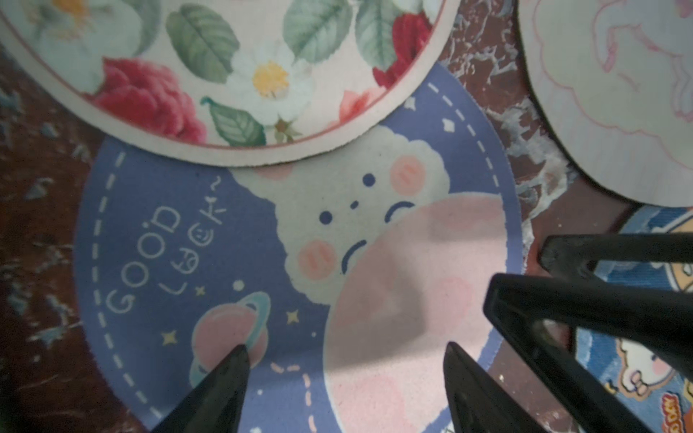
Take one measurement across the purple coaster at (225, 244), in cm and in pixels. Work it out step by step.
Actual span ≈ 18.1 cm
Opposite edges: (83, 325), (521, 231)
Span in pixels = √((521 − 83)² + (325 − 231)²) = 448 px
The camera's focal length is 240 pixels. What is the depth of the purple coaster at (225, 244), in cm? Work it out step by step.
Distance from the camera = focal length × actual span / span in pixels = 240 × 18.1 / 448 = 9.7 cm
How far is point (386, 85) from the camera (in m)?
0.096
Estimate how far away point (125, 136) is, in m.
0.084
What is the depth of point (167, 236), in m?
0.090
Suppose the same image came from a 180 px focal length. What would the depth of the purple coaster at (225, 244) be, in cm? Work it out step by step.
Distance from the camera = focal length × actual span / span in pixels = 180 × 18.1 / 448 = 7.3 cm
